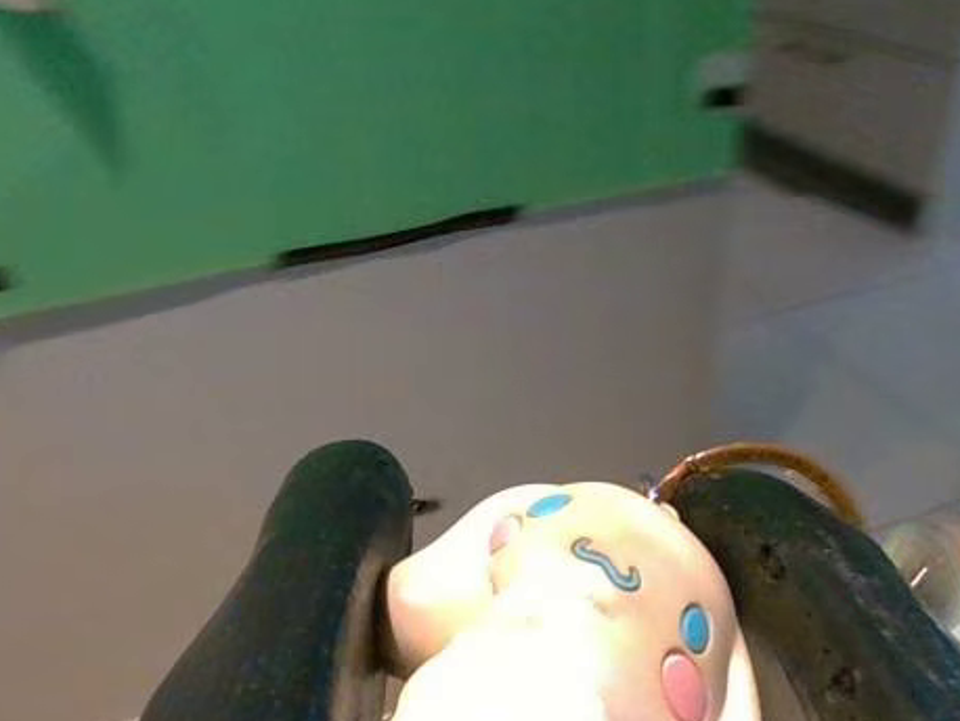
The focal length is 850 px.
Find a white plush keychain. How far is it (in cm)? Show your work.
Location: (571, 661)
Edges: (397, 708), (757, 708)
Size in pixels = 757 − 397 = 360 px
True size ≈ 3.2 cm
Depth = focal length × true size ÷ size in pixels = 850 × 3.2 ÷ 360 = 7.6 cm
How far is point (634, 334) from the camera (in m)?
0.808
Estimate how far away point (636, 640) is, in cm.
7.2
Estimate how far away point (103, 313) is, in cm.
60.2
